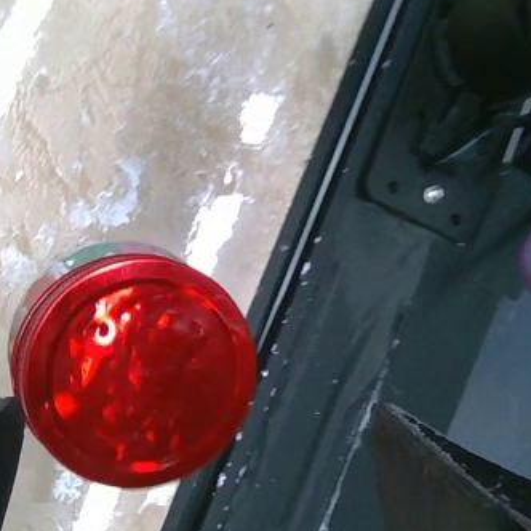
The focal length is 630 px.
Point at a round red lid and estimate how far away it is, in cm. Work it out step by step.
Position in the image: (133, 370)
Edge pixels: (97, 257), (172, 480)
Size in the image = √((172 - 97)² + (480 - 257)²) = 235 px
True size ≈ 6.3 cm
Distance = focal length × true size / size in the image = 630 × 6.3 / 235 = 16.9 cm
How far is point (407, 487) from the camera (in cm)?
11.9
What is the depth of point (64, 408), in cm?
15.9
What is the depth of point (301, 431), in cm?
32.1
